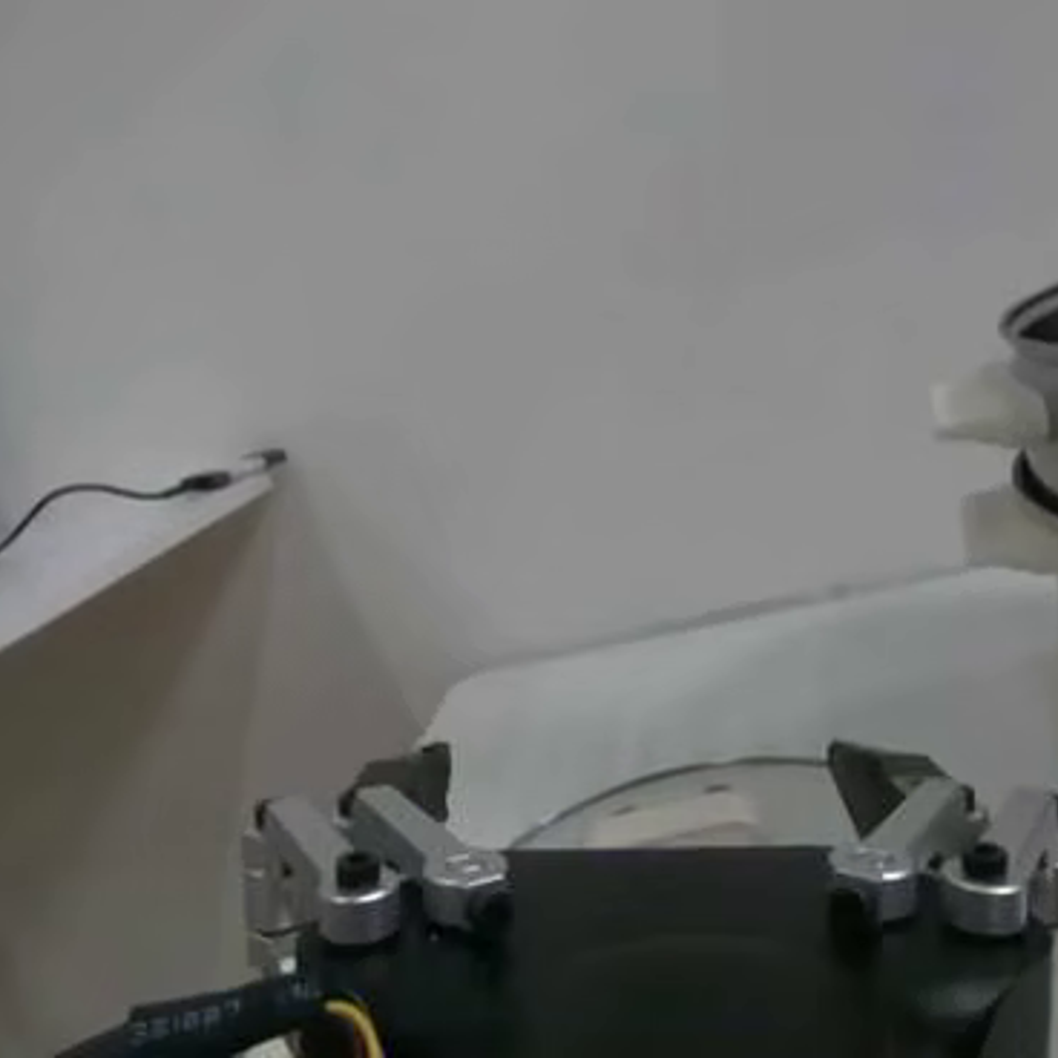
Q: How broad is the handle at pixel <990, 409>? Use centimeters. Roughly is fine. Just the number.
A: 5
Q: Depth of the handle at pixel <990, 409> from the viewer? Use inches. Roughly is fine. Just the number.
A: 16
